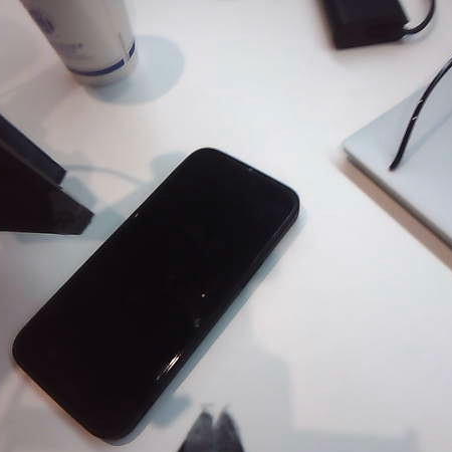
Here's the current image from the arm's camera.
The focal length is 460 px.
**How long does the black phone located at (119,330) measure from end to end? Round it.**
16 centimeters

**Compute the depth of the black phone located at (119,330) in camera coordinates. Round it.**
23 centimeters

